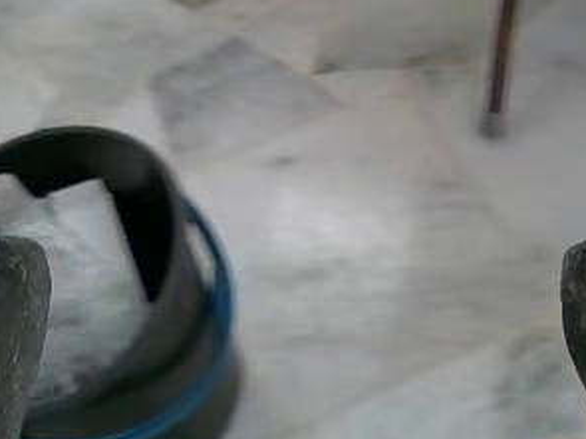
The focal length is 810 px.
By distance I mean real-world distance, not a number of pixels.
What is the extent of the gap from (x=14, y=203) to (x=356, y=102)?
47.2 centimetres

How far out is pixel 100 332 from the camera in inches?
30.48

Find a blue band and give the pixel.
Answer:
(221, 298)

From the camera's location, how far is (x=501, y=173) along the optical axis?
94.7 cm

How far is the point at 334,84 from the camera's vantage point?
1081 mm

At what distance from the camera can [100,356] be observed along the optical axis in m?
0.747

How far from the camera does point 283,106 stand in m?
1.083

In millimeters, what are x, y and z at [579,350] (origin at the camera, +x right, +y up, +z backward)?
(34, -16, -101)

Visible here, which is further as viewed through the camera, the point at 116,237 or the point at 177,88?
the point at 177,88

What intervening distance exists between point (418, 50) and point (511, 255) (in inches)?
13.01

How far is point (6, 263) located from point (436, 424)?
0.768 meters

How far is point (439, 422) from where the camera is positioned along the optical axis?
81.0 centimetres

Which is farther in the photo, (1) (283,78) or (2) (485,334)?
(1) (283,78)

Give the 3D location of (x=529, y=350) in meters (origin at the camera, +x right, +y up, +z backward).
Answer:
(0.234, -0.131, -0.830)

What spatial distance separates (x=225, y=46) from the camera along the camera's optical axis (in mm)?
1175

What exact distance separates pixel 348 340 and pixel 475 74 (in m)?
0.388

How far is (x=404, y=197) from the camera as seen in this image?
3.146 feet

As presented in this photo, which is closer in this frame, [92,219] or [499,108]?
[92,219]
